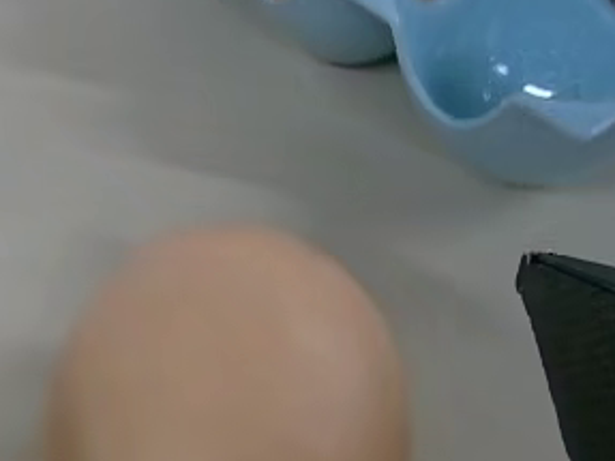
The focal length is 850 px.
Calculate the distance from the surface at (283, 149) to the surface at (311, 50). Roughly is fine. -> About 1 inch
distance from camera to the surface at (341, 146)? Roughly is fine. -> About 7 inches
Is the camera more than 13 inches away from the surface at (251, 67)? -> No
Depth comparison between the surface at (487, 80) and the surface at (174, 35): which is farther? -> The surface at (174, 35)
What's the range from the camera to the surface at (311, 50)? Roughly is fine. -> About 7 inches
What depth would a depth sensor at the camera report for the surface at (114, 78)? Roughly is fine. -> About 7 inches
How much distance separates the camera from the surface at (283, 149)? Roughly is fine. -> About 6 inches
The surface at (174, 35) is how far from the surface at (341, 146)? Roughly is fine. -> About 2 inches
